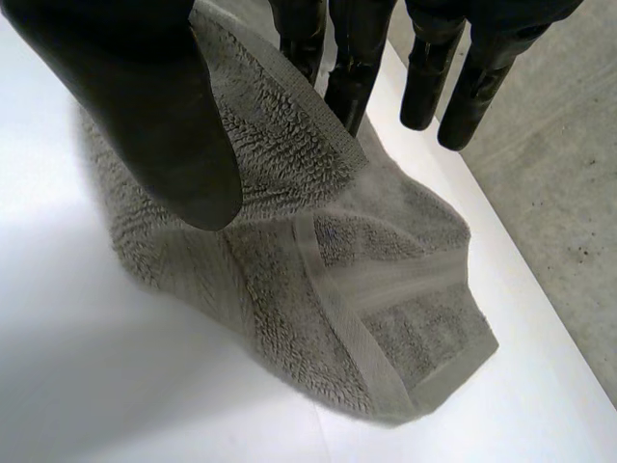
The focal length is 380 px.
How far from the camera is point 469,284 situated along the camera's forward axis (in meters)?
0.410

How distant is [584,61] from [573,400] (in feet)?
1.613

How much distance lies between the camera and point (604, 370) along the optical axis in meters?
0.528

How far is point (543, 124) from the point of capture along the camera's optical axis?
0.610 m

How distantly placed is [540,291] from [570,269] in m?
0.054

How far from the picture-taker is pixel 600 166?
552 mm

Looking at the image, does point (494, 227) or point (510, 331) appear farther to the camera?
point (494, 227)

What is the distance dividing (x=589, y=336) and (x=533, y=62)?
17.41 inches

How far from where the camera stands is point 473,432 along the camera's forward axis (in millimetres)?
286

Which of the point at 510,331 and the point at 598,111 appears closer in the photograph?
the point at 510,331

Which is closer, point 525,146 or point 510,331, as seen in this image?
point 510,331

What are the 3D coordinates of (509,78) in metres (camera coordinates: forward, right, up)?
(0.653, 0.354, 0.260)

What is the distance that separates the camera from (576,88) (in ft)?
1.910

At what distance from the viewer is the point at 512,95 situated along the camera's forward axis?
0.647 metres

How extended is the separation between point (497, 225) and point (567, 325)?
0.582 feet

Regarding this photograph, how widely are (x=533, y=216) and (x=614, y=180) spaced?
11.4cm

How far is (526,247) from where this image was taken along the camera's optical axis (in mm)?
611

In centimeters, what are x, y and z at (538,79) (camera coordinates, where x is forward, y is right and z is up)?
(62.0, 38.5, 24.5)

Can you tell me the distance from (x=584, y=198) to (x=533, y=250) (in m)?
0.104

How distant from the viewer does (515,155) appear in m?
0.636

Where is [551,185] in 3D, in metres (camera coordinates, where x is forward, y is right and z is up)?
(0.594, 0.389, 0.067)
